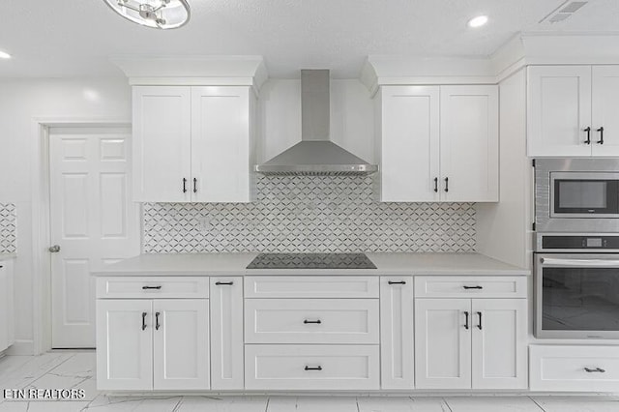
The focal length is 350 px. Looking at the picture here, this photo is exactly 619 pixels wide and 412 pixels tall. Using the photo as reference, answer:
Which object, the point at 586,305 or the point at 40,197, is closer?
the point at 586,305

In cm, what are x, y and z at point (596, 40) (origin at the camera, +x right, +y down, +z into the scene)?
(182, -105, 221)

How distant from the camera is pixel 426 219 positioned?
9.74 ft

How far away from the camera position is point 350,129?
9.85 ft

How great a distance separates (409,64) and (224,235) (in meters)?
2.00

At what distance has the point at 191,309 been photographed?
2291 mm

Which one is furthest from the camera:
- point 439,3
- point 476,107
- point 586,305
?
point 476,107

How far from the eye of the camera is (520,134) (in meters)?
2.34

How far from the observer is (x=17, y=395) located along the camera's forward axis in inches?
95.0

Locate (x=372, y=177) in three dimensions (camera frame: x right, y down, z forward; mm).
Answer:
(536, -242, 2949)

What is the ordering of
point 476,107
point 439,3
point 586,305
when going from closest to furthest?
point 439,3 < point 586,305 < point 476,107

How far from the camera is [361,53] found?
250 centimetres

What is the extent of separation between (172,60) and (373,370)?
2583 mm

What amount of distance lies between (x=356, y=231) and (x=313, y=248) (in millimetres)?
390

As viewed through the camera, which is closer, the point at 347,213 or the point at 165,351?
the point at 165,351

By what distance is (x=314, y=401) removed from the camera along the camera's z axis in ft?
7.63

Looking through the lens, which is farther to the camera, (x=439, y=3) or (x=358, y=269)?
(x=358, y=269)

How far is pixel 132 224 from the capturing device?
10.0 feet

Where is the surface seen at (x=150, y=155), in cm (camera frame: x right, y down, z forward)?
(-119, -38, 262)

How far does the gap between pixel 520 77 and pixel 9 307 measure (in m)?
4.36

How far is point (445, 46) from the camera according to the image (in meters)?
2.40

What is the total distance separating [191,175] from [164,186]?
22 cm

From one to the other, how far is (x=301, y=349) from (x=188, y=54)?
7.19 feet
